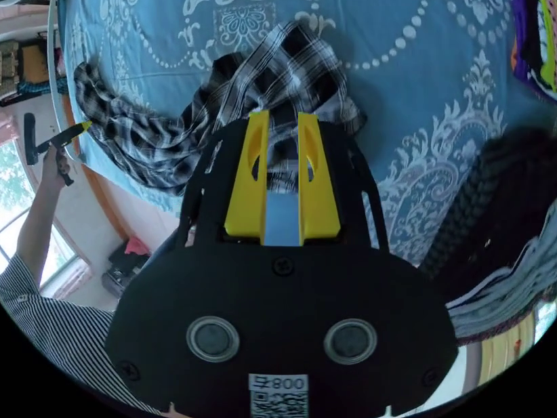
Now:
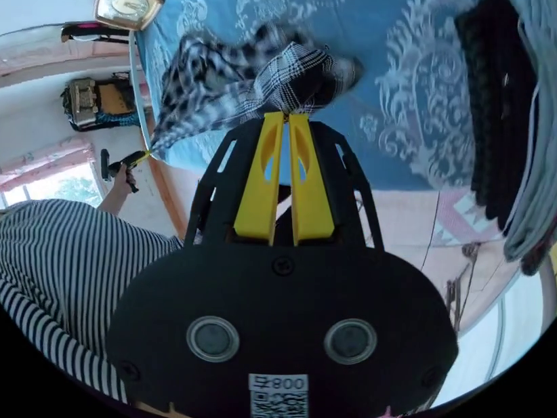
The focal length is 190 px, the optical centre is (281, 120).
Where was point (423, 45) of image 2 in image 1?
[434, 162]
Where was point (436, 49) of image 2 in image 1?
[442, 169]
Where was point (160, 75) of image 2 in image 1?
[77, 62]
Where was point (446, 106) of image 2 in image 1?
[423, 217]
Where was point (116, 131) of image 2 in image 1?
[39, 100]
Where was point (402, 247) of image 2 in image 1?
hidden
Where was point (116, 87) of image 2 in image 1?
[39, 48]
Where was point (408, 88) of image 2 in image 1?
[396, 199]
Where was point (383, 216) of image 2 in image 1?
hidden
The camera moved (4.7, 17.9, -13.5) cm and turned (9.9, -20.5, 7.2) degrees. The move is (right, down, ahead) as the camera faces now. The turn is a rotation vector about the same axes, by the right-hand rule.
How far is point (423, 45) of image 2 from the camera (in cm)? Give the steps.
In image 1: (434, 162)
Lens distortion: too large to triangulate
Estimated depth ≈ 24.8 cm
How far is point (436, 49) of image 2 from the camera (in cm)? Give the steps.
In image 1: (442, 169)
Lens distortion: too large to triangulate
Estimated depth ≈ 23.7 cm
